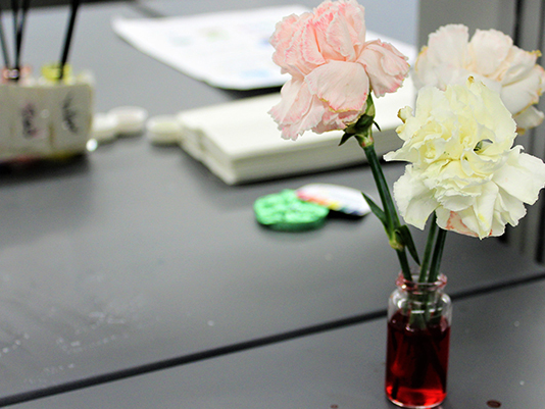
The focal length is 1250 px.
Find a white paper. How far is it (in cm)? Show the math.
Position in the image: (220, 44)
Endpoints: (114, 30), (414, 54)
Size in pixels = √((414 − 114)² + (54 − 30)²) = 301 px
Physical size ≈ 29.7 cm
Depth = focal length × physical size / size in pixels = 1250 × 29.7 / 301 = 123.3 cm
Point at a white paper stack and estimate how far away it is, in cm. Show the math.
Position in the image: (263, 145)
Endpoints: (182, 145), (394, 131)
Size in pixels = √((394 − 182)² + (145 − 131)²) = 212 px
Physical size ≈ 15.7 cm
Depth = focal length × physical size / size in pixels = 1250 × 15.7 / 212 = 92.6 cm
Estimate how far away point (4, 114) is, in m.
0.900
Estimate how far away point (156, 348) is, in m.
0.712
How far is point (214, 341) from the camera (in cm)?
71.7
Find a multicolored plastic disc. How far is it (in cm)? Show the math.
Position in the image: (289, 212)
Endpoints: (254, 207), (326, 216)
Size in pixels = √((326 − 254)² + (216 − 207)²) = 73 px
Physical size ≈ 4.9 cm
Depth = focal length × physical size / size in pixels = 1250 × 4.9 / 73 = 83.9 cm
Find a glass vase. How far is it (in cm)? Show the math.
Position in the image: (417, 344)
Endpoints: (414, 408), (420, 284)
Size in pixels = √((420 − 414)² + (408 − 284)²) = 124 px
Physical size ≈ 6.5 cm
Depth = focal length × physical size / size in pixels = 1250 × 6.5 / 124 = 65.5 cm
